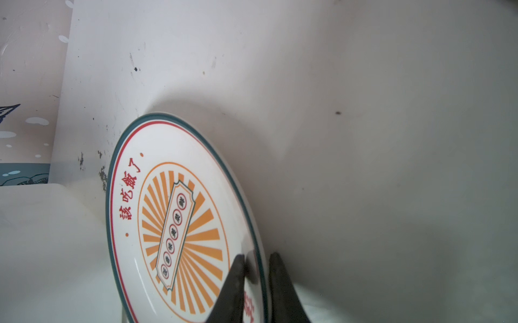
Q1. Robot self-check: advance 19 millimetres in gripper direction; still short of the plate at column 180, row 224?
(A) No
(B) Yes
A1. B

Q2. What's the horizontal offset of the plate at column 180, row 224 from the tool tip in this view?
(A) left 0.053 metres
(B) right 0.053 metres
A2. A

